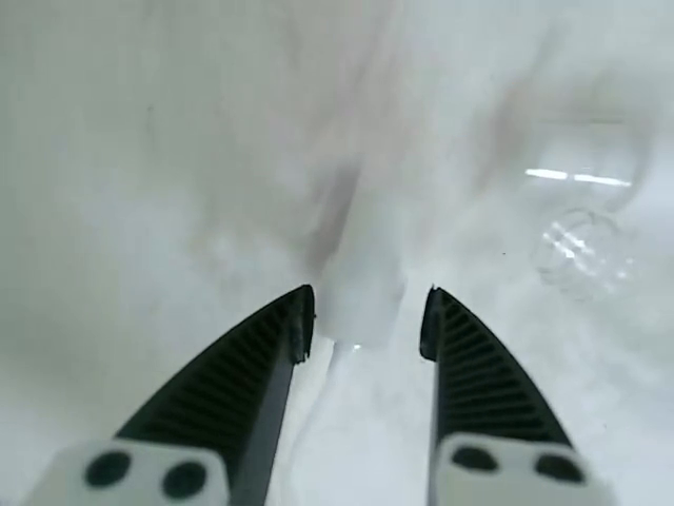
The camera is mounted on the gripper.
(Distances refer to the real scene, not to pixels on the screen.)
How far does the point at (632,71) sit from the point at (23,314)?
18.6cm
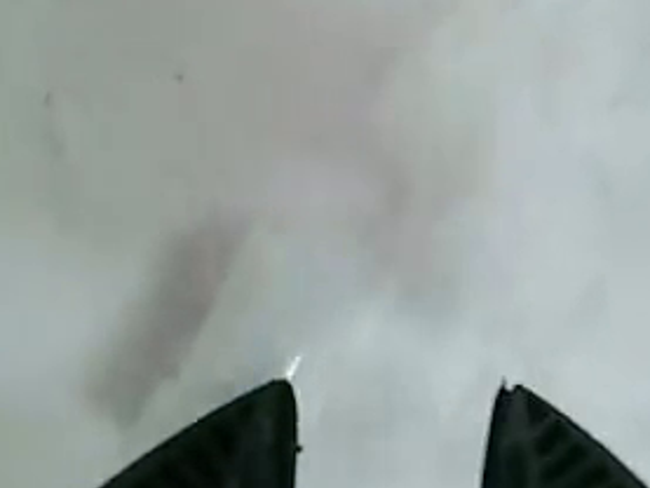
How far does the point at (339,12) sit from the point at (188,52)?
2.0cm
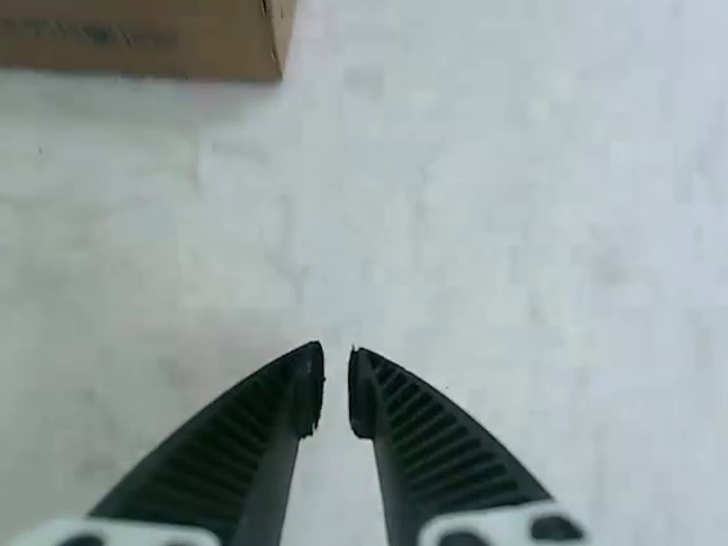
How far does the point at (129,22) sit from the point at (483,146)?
13.4cm
